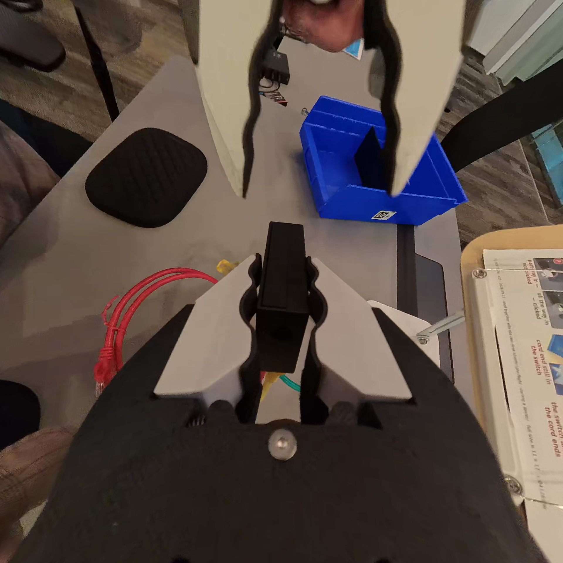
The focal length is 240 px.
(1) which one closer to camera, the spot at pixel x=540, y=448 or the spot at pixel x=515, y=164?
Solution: The spot at pixel x=540, y=448 is closest.
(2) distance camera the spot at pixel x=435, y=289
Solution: About 49.0 centimetres.
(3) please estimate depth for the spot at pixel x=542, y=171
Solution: Estimated at 281.5 centimetres.
